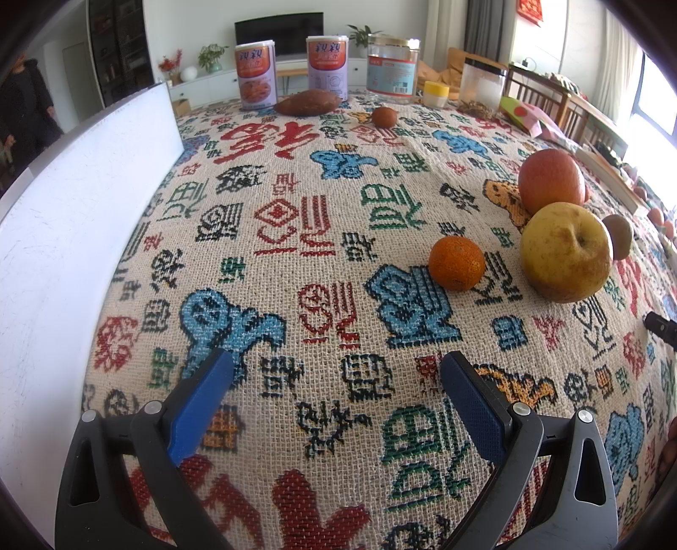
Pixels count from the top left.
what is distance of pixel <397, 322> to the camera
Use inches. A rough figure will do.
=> 5 inches or so.
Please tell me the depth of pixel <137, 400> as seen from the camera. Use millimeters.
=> It's 94 millimeters away.
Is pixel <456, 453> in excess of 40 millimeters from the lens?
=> Yes.
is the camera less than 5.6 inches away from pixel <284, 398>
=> Yes.
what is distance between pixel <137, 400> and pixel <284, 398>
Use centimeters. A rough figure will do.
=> Estimated: 8 centimeters.
